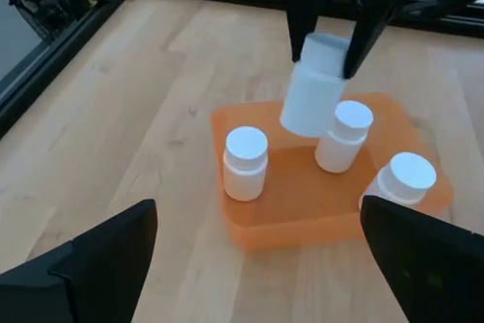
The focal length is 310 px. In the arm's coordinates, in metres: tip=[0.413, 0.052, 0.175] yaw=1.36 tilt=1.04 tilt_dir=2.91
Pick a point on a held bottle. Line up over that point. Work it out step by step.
Held bottle: at (312, 97)
Going straight down, the gripper lands at: (234, 319)
Gap right in the picture ≈ 0.050 m
Gap up in the picture ≈ 0.112 m
Picture right, in the arm's axes = (cos(yaw), sin(yaw)) = (cos(1.36), sin(1.36)) = (0.209, 0.978)
Picture up, in the arm's axes = (-sin(yaw), cos(yaw)) = (-0.978, 0.209)
Move = gap right · picture right + gap up · picture up = 0.050 · (0.209, 0.978) + 0.112 · (-0.978, 0.209) = (-0.099, 0.072) m
New position = tip + move = (0.413, 0.052) + (-0.099, 0.072) = (0.314, 0.124) m
Length of the move = √((-0.099)² + 0.072²) = 0.122 m
Already lined up (within 0.02 m)? 0.122 ≥ 0.02, so no
